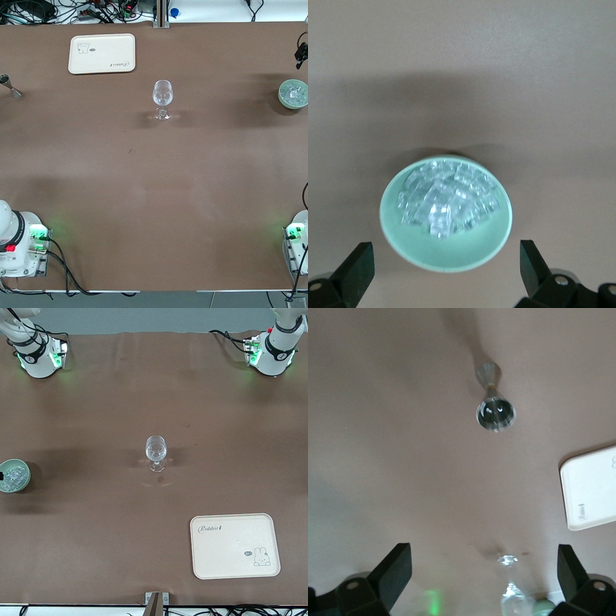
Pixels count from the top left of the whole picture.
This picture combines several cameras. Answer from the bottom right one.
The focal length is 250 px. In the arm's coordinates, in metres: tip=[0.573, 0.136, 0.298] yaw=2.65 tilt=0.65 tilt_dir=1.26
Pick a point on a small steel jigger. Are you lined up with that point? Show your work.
Small steel jigger: pixel (495, 411)
Where the gripper would land if lowered straight down: (464, 378)
Gap right in the image ≈ 0.034 m
Gap up in the image ≈ 0.001 m
Image right, in the arm's axes = (cos(yaw), sin(yaw)) = (cos(2.65), sin(2.65)) = (-0.882, 0.472)
Image up, in the arm's axes = (-sin(yaw), cos(yaw)) = (-0.472, -0.882)
Move = gap right · image right + gap up · image up = 0.034 · (-0.882, 0.472) + 0.001 · (-0.472, -0.882) = (-0.030, 0.015) m
Goal = tip + move = (0.573, 0.136) + (-0.030, 0.015) = (0.543, 0.151) m
Length of the move = √((-0.030)² + 0.015²) = 0.034 m
Lined up (within 0.02 m)? 0.034 ≥ 0.02, so no
